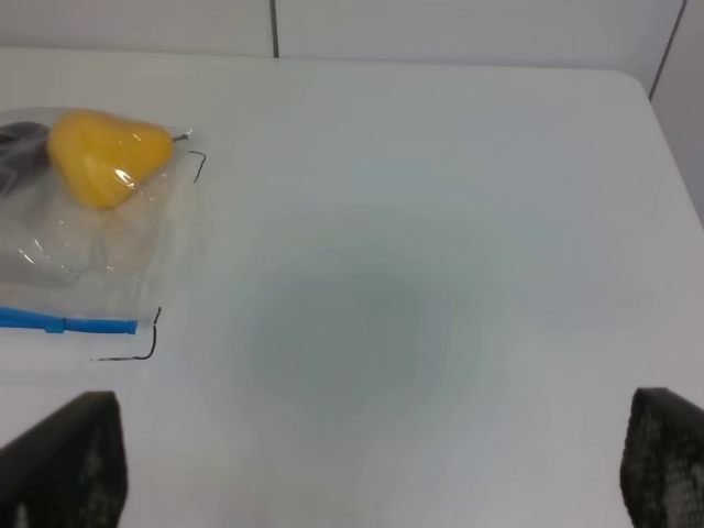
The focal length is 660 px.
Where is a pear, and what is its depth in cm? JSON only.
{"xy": [103, 153], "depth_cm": 51.3}
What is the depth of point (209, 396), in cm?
42.7
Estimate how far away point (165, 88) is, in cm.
66.4
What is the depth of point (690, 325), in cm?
46.0
